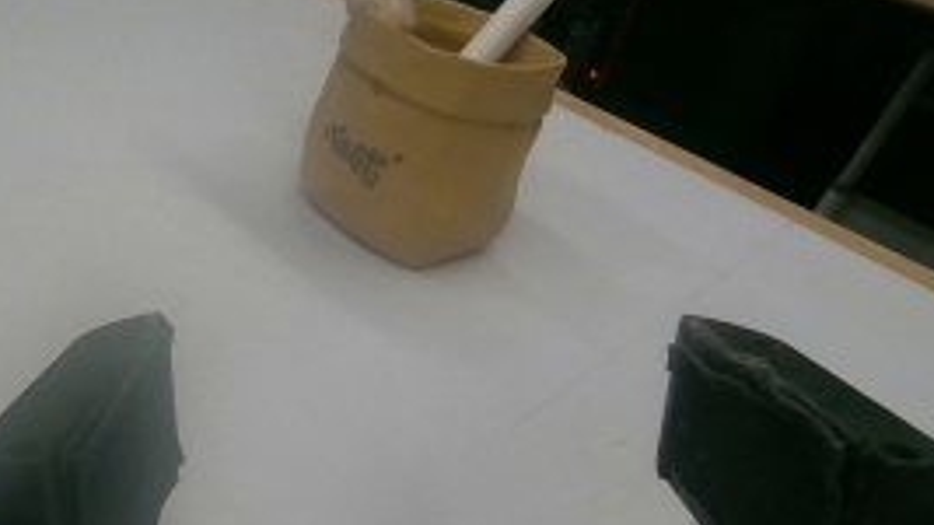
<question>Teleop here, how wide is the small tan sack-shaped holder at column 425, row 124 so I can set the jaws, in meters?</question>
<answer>Best guess: 0.08 m.</answer>
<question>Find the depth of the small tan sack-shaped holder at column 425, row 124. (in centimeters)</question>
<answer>It's 25 cm away.</answer>
